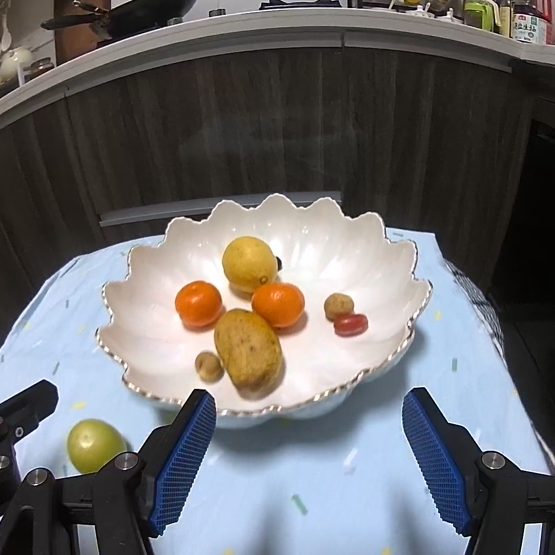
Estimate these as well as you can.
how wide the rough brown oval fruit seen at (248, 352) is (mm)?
48 mm

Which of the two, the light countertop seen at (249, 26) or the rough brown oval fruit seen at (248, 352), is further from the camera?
The light countertop

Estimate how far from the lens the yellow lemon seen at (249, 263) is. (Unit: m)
0.311 m

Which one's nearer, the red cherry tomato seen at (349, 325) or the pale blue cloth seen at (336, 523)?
The pale blue cloth

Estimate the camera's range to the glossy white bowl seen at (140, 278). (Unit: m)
0.306 m

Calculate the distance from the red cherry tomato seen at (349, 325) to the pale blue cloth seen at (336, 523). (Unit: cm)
16.6 cm

